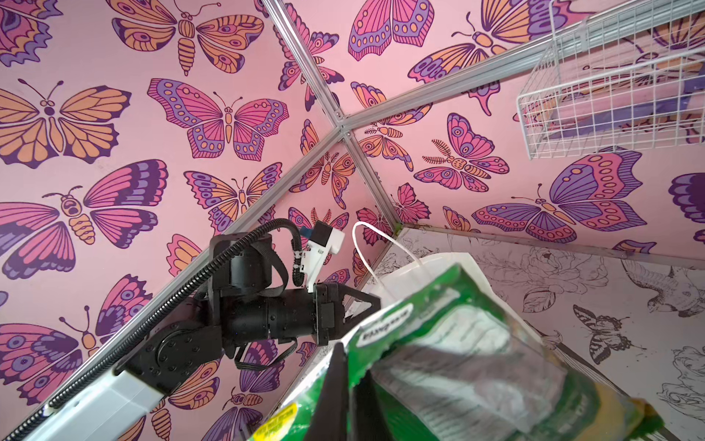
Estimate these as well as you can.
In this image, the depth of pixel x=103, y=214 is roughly 19 inches.
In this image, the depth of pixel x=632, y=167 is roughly 16 inches.
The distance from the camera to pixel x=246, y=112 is 25 inches.
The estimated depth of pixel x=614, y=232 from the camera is 19 inches.
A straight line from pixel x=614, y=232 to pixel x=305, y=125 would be 29 inches long.
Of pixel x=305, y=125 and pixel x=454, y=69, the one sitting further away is pixel x=305, y=125.
